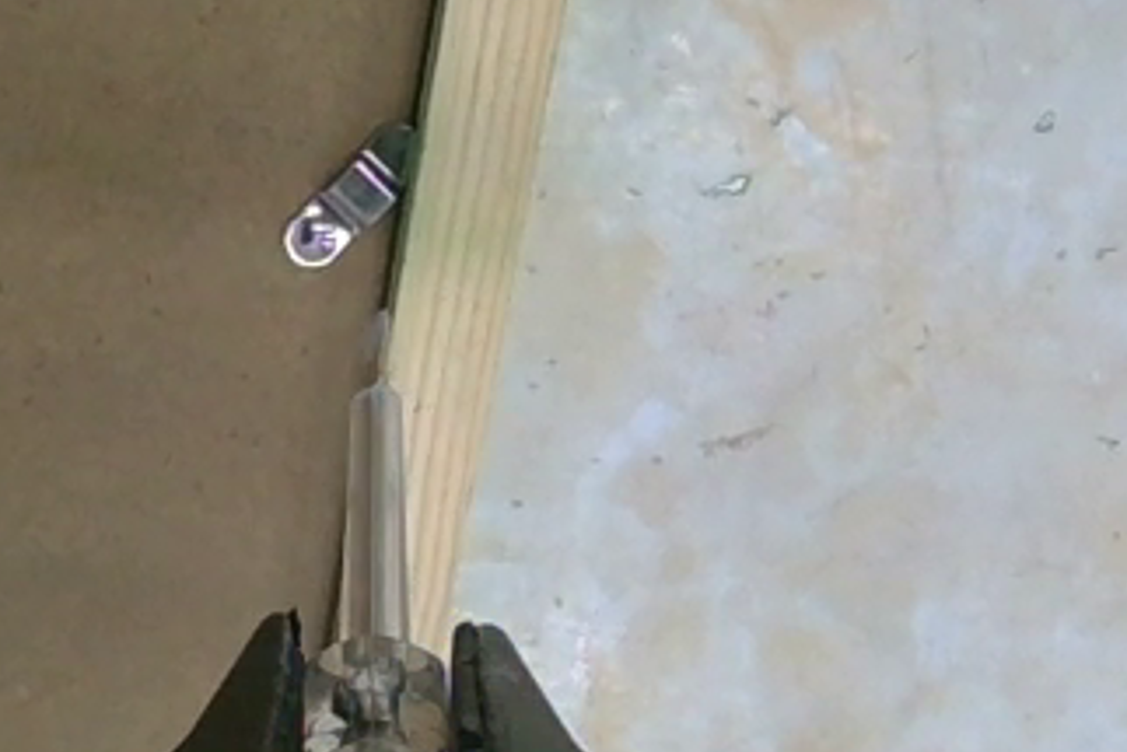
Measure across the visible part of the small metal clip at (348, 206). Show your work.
Real size ~ 2.4 cm
Edges: (294, 263), (416, 137)
Size in pixels = sqrt((416 - 294)**2 + (263 - 137)**2) = 175 px
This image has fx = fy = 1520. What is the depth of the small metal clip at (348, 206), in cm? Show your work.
Distance from the camera = focal length * real size / size in pixels = 1520 * 2.4 / 175 = 20.8 cm
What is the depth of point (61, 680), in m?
0.227
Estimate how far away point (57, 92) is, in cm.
19.7
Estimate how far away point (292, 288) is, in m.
0.208
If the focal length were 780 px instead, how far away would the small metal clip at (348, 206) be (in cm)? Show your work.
Distance from the camera = focal length * real size / size in pixels = 780 * 2.4 / 175 = 10.7 cm
